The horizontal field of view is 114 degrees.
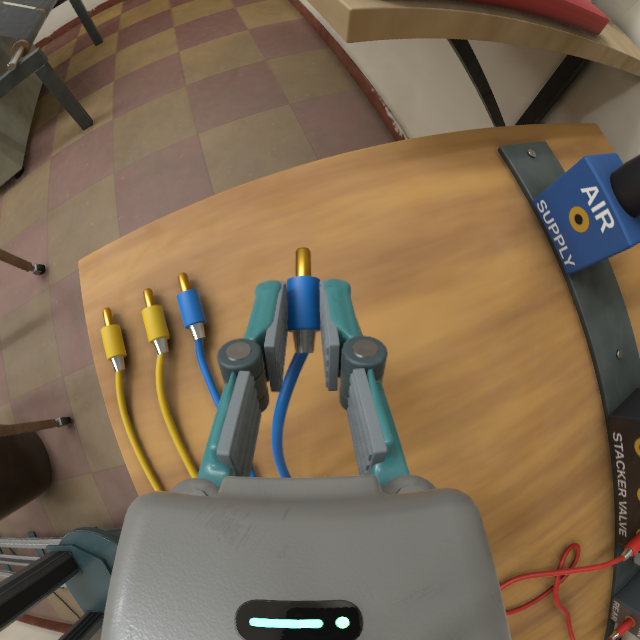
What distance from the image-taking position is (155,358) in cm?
21.6

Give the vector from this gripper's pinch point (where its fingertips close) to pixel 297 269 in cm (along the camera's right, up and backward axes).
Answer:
(-0.4, 2.4, -1.4)

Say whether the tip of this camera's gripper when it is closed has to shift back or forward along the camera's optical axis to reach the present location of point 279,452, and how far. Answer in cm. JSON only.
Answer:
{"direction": "forward", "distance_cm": 2.5}

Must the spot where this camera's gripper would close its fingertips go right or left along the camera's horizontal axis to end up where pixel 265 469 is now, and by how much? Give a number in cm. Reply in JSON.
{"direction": "left", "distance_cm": 3.1}

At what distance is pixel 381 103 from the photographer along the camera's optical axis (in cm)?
102.5

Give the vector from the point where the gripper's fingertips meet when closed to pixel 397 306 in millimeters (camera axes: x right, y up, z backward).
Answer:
(62, 10, -89)

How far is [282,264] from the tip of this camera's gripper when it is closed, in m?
0.103

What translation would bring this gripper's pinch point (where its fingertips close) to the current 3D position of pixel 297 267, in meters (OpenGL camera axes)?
(-0.004, 0.025, -0.014)

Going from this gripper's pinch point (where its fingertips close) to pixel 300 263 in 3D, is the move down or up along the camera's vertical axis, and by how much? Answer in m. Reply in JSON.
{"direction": "up", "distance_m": 0.027}

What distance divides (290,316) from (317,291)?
17mm

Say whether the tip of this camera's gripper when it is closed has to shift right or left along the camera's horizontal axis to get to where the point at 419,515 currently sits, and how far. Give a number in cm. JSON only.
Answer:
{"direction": "right", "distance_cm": 2.4}

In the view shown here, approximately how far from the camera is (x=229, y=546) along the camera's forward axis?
0.043 m

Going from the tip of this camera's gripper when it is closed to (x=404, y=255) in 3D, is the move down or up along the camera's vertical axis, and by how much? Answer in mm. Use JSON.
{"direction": "up", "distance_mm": 49}

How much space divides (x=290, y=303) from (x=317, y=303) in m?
0.012

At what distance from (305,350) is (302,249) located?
0.156 ft

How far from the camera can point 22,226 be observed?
1002 mm

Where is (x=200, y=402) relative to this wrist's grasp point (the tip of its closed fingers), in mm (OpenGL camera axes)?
(-77, -57, -76)

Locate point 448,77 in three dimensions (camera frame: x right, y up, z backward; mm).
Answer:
(343, 647, -644)

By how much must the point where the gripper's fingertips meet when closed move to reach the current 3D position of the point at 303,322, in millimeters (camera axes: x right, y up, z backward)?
(0, 0, -5)

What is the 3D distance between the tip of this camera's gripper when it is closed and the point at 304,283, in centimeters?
1.9
